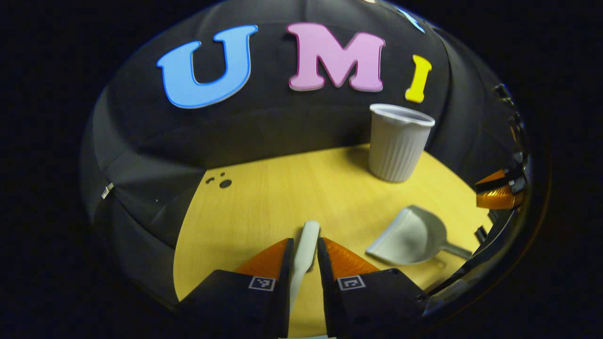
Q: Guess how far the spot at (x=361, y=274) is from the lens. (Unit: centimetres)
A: Approx. 6.3 cm
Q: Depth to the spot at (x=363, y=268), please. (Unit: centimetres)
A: Approx. 7.1 cm
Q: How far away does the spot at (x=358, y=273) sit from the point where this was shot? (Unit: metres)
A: Approx. 0.065 m
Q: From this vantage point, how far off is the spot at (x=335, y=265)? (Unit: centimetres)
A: Approx. 7.9 cm
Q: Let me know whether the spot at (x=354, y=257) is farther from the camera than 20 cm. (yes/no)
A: No
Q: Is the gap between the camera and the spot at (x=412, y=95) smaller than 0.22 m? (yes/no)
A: No
